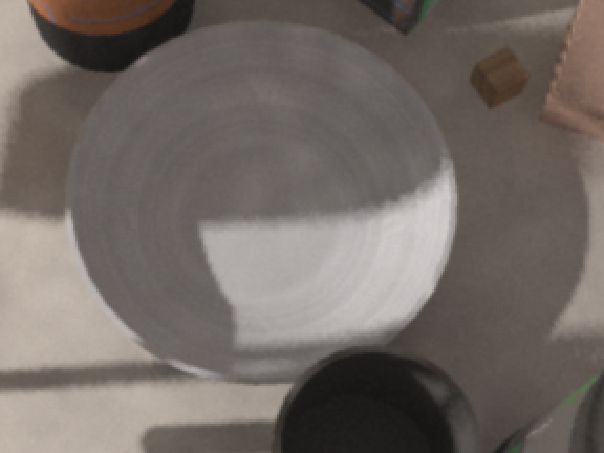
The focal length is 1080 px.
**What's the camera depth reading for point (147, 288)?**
approx. 51cm

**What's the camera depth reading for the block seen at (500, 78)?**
approx. 55cm

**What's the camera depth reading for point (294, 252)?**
approx. 53cm

